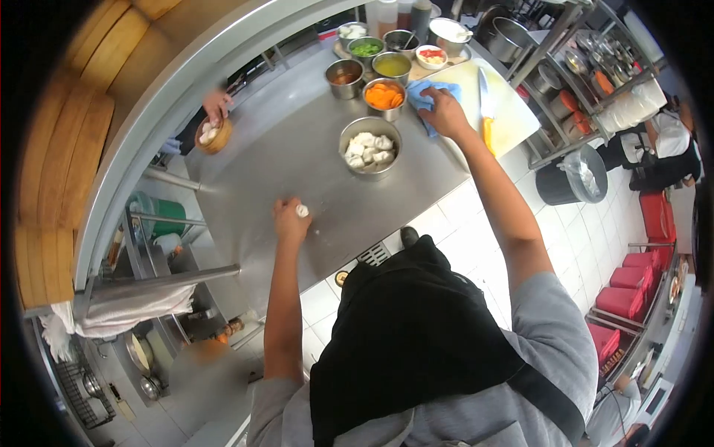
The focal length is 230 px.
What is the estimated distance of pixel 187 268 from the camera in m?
1.089

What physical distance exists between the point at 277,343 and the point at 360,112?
2.232 feet

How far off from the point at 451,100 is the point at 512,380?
0.480 m

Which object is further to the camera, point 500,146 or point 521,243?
point 500,146

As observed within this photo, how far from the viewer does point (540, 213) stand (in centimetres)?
128.9

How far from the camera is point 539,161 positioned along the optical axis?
1.153 metres

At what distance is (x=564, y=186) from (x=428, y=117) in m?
1.732

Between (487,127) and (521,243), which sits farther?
(487,127)

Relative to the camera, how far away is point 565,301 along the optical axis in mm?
192

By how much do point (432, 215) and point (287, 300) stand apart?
113.8 cm

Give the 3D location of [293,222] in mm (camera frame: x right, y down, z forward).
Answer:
(-162, -30, 524)

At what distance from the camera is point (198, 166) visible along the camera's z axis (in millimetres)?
639

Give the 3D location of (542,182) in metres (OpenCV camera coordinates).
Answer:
(1.363, -0.400, 1.286)

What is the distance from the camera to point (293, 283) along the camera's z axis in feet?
1.557

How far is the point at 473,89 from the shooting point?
1.821 feet

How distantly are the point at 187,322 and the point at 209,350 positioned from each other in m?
0.288

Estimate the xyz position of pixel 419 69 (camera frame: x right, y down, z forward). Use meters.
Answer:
(0.194, -0.550, 0.594)

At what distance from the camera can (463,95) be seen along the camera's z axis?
21.87 inches

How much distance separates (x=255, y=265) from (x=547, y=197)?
6.165 ft

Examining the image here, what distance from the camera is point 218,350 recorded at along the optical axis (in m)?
0.932
